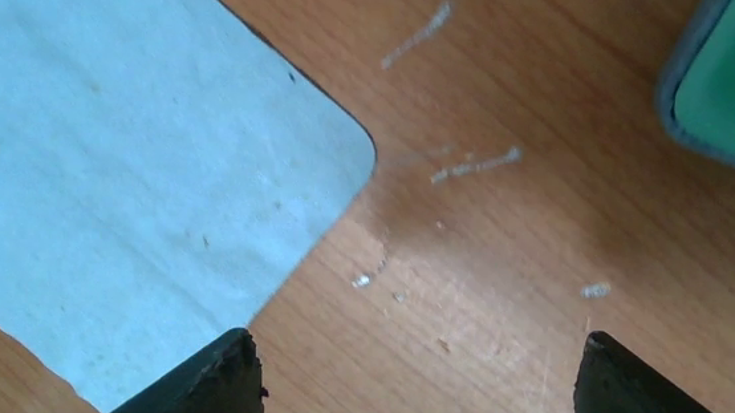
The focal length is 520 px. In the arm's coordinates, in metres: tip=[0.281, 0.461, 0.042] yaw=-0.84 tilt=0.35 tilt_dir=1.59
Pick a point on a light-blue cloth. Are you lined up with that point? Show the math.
Light-blue cloth: pixel (169, 167)
Spot straight below the gripper: (449, 281)
Gap right in the image ≈ -0.073 m
Gap up in the image ≈ 0.025 m
Image right, in the arm's axes = (cos(yaw), sin(yaw)) = (cos(-0.84), sin(-0.84)) = (0.667, -0.745)
Image up, in the arm's axes = (-sin(yaw), cos(yaw)) = (0.745, 0.667)
Move = gap right · image right + gap up · image up = -0.073 · (0.667, -0.745) + 0.025 · (0.745, 0.667) = (-0.030, 0.071) m
Goal = tip + move = (0.281, 0.461) + (-0.030, 0.071) = (0.251, 0.532) m
Length of the move = √((-0.030)² + 0.071²) = 0.077 m
Lined up (within 0.02 m)? 0.077 ≥ 0.02, so no
